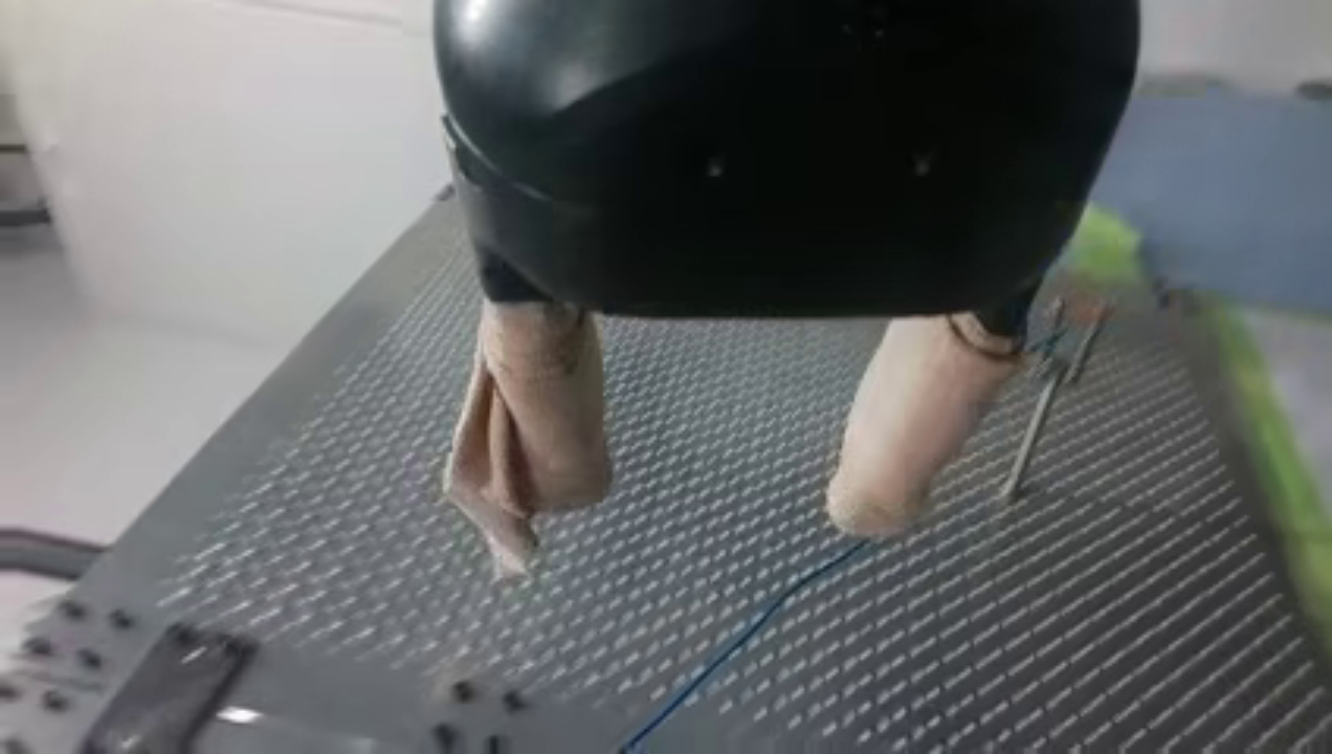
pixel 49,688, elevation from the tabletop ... 0.0 cm
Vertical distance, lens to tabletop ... 47.6 cm
